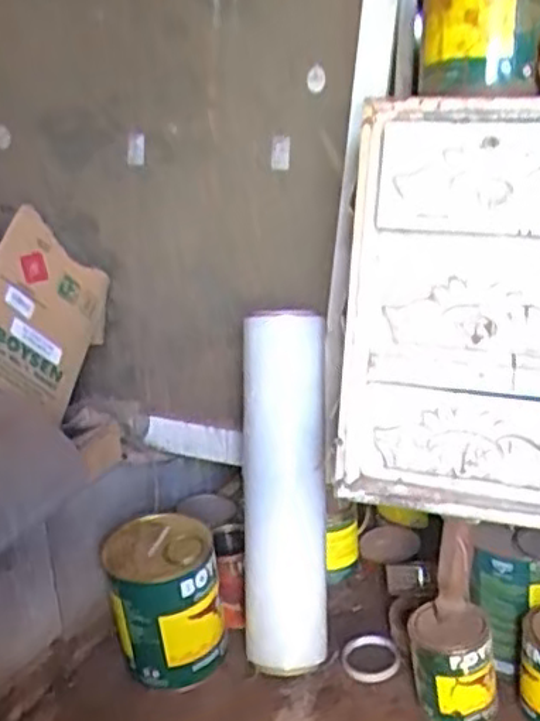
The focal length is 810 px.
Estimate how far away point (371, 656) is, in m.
1.196
